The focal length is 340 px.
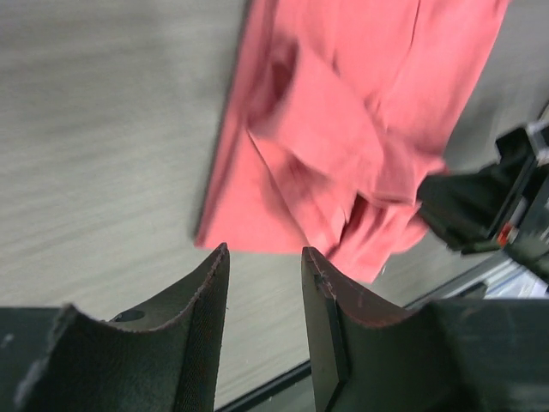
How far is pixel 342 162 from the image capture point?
0.24 metres

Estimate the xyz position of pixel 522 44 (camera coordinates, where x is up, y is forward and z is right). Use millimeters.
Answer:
(170, 346, 257)

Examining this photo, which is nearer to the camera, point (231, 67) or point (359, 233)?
point (231, 67)

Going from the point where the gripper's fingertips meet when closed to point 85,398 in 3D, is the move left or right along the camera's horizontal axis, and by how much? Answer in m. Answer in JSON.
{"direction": "left", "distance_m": 0.018}

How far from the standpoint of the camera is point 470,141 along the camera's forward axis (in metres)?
0.38

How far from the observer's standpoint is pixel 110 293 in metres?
0.25

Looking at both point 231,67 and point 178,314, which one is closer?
point 178,314

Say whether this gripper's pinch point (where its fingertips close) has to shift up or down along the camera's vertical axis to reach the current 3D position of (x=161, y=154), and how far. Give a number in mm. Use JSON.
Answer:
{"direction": "up", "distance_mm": 54}

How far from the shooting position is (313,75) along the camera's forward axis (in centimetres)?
21.1

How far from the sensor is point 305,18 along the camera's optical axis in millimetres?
211

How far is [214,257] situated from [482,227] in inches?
9.89

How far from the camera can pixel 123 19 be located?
181 mm

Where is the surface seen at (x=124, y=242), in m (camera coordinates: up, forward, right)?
(-0.025, 0.239, -0.107)

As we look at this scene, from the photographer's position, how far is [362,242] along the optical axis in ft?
0.97

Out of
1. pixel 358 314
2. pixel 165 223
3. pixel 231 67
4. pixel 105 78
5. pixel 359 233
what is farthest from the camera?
pixel 359 233

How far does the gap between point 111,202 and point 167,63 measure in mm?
97

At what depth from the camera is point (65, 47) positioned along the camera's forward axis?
0.17 m

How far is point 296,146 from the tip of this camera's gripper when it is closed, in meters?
0.09

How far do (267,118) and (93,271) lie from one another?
6.40 inches

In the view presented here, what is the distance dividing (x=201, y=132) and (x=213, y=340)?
16.2 centimetres

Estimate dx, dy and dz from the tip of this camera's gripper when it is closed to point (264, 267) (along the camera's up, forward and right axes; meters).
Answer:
(-0.037, 0.167, -0.007)

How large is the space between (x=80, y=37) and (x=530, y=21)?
40.6 centimetres

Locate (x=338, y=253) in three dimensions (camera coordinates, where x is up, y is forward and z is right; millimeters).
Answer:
(-39, 291, 54)

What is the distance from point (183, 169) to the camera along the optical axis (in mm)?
235

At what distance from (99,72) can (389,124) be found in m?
0.23

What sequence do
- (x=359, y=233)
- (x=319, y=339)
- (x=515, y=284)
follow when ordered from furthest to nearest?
1. (x=515, y=284)
2. (x=359, y=233)
3. (x=319, y=339)

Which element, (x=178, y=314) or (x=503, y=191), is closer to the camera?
(x=178, y=314)
